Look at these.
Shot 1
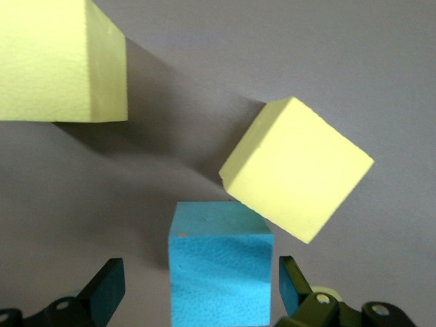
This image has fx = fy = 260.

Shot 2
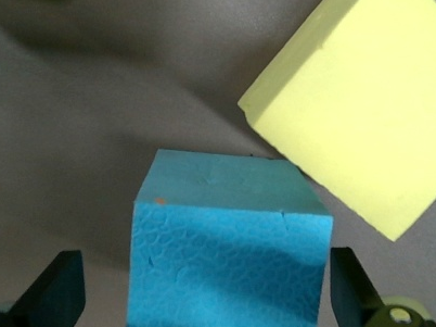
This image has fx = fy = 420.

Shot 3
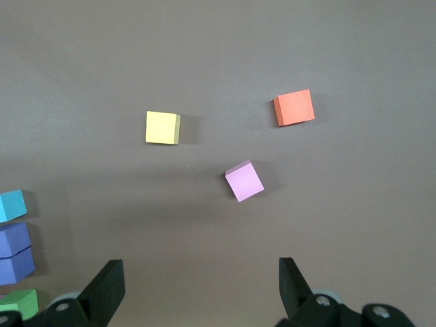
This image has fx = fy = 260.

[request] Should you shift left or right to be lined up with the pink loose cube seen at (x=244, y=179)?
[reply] Right.
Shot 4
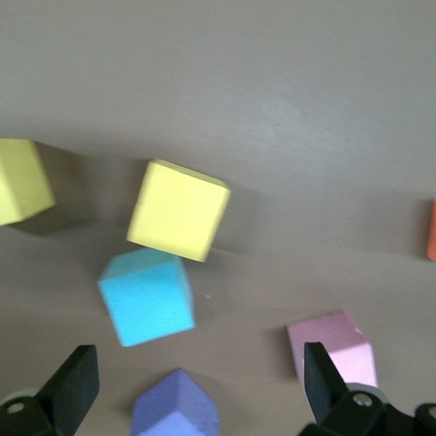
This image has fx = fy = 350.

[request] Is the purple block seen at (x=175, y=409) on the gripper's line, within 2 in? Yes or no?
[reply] No.
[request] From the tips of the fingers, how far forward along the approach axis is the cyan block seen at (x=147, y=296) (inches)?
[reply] 4.2 in.
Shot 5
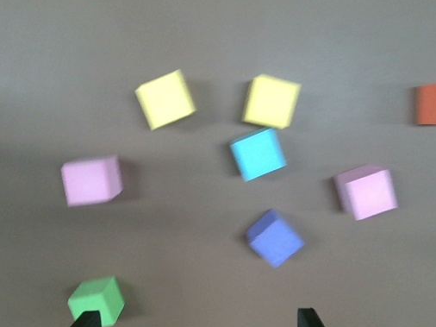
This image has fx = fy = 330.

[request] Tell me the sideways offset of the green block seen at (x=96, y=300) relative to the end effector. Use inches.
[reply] Left by 7.3 in.
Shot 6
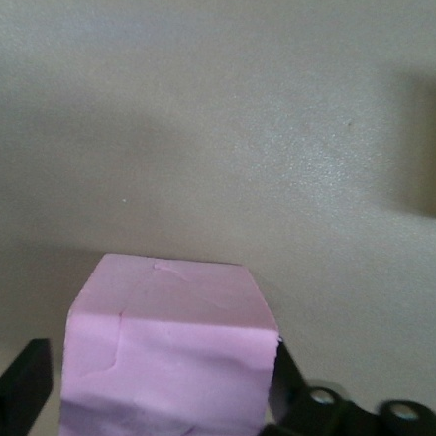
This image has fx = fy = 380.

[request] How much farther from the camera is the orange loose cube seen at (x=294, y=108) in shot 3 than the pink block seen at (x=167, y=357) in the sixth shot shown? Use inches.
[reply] 16.0 in.
